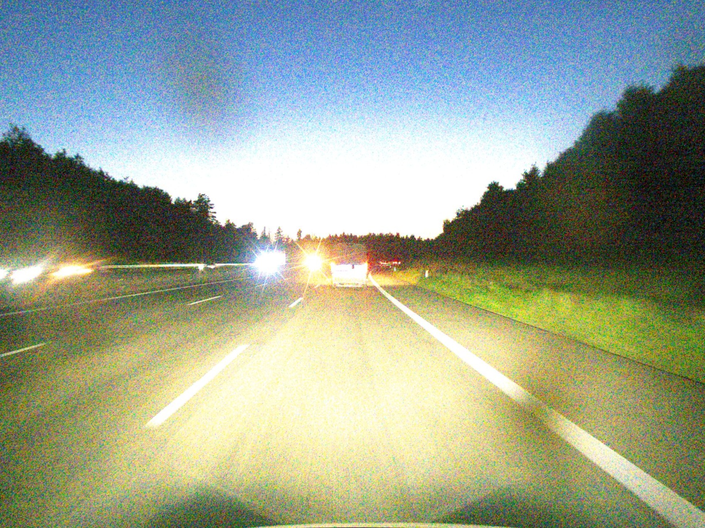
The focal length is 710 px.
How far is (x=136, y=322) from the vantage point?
1729cm

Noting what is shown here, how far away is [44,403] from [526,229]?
152 ft

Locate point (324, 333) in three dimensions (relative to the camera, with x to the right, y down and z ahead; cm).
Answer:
(-62, 144, 1555)

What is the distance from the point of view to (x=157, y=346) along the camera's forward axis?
12.7 metres

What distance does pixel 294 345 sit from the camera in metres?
13.2

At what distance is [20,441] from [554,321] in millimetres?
14301

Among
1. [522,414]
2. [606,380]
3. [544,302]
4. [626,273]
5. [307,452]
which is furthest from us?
[626,273]

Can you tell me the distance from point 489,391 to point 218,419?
345 centimetres

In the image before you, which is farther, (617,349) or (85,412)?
(617,349)

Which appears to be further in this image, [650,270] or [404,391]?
[650,270]

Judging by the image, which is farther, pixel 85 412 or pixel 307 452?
pixel 85 412

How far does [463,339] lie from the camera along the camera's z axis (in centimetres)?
1484

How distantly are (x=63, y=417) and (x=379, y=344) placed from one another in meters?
7.42

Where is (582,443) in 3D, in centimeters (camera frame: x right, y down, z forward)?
(202, 150, 625)

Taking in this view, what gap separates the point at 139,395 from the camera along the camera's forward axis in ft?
26.8

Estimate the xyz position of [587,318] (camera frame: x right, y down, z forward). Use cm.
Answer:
(521, 116, 1578)

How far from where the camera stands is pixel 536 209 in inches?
2179

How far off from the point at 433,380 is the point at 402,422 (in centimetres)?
254

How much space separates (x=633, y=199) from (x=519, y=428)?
28.5 m

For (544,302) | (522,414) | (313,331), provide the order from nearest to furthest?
(522,414) → (313,331) → (544,302)

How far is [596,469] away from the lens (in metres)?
5.44

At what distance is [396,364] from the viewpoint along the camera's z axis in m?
10.9

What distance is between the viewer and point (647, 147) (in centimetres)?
4148
